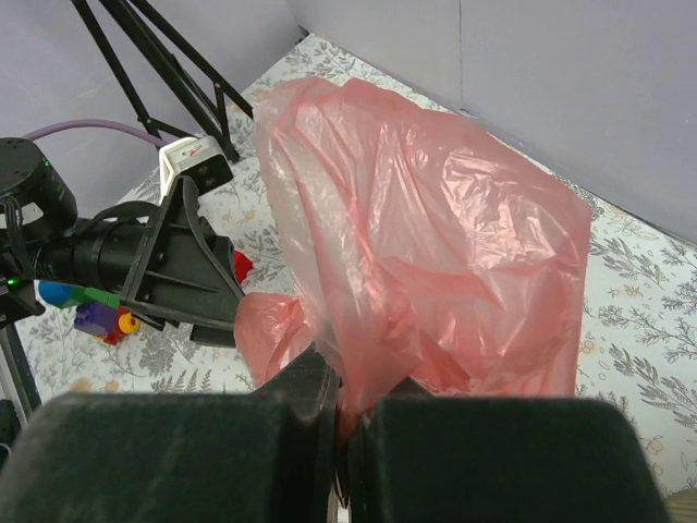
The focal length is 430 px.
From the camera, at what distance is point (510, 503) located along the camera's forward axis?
2.9 centimetres

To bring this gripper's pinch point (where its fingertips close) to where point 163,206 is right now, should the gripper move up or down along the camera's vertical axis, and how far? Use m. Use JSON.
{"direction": "up", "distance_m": 0.061}

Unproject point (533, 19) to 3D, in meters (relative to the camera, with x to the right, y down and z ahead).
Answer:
(0.178, -0.239, 0.409)

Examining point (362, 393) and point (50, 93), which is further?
point (50, 93)

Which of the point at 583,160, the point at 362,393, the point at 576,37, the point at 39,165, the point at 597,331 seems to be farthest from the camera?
the point at 583,160

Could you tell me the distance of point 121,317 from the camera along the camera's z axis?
1.925 ft

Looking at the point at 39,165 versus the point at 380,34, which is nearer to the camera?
the point at 39,165

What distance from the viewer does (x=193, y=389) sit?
0.538 meters

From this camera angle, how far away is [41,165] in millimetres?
281

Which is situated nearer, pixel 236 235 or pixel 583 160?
pixel 583 160

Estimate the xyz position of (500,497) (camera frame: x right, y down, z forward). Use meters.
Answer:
(0.010, 0.016, 0.029)

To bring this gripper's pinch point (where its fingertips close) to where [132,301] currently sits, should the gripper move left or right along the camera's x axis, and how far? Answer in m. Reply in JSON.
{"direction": "left", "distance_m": 0.134}

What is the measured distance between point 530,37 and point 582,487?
1.619 ft

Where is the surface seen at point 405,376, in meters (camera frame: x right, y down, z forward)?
(0.012, 0.023, 0.090)

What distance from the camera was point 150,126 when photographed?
1.800ft

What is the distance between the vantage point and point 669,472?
36.9 centimetres

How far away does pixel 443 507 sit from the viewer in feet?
0.095

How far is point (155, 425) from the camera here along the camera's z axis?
0.106ft

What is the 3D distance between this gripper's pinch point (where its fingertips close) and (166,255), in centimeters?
18.7

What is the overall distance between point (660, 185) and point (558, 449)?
51.5 centimetres

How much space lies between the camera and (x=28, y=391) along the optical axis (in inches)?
24.33

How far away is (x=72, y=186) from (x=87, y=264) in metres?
0.503

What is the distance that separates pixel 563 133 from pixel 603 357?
25.1 cm

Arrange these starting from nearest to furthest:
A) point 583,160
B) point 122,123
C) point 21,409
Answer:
point 583,160 < point 21,409 < point 122,123

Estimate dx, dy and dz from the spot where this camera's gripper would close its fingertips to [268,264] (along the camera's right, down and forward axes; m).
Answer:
(-0.108, -0.022, 0.435)

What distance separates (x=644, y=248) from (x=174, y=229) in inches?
18.20

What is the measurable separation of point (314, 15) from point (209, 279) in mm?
619
